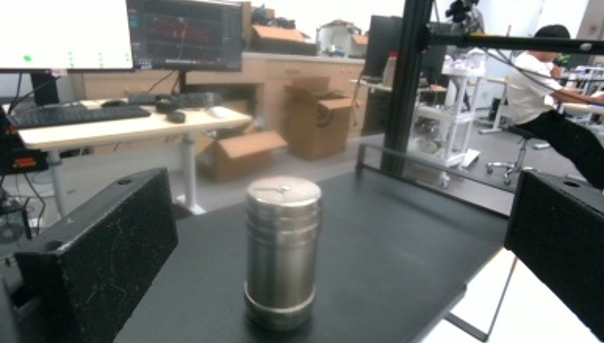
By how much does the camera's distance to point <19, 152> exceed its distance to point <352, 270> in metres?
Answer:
1.85
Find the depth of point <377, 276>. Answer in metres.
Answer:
0.24
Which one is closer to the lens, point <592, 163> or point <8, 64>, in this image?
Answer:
point <8, 64>
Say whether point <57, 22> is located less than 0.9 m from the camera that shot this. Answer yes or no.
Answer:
no
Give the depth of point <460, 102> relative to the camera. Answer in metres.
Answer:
2.40
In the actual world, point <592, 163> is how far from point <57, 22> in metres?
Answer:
3.30
